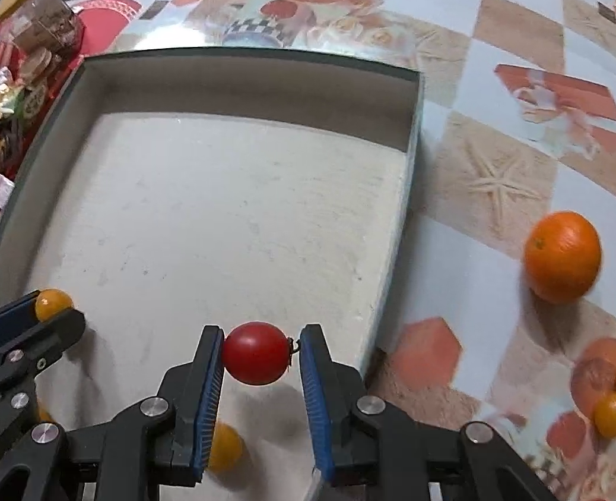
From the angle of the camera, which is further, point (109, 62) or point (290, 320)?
point (109, 62)

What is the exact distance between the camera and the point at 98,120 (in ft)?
0.680

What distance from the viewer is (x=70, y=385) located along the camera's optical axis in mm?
159

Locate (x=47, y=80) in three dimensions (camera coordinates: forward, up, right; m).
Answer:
(0.475, 0.307, -0.453)

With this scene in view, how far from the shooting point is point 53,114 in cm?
17.6

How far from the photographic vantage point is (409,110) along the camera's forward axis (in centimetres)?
16.4

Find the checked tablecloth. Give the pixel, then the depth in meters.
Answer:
[476, 35], 0.185 meters

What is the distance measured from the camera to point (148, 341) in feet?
0.527

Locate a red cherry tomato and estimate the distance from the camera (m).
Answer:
(257, 353), 0.112 m

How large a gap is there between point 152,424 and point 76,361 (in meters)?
0.132

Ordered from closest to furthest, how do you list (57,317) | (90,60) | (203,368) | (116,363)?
(203,368) < (57,317) < (116,363) < (90,60)

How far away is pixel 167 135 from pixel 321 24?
0.398 ft

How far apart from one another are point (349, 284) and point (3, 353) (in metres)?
0.152

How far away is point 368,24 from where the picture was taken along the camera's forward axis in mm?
197

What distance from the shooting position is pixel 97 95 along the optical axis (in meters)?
0.206

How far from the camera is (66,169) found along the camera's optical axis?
198 millimetres

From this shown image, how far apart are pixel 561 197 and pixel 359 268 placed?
0.115 meters

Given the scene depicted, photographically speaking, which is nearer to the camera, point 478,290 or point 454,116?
point 478,290

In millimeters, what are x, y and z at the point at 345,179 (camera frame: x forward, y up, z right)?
(171, 34, 18)
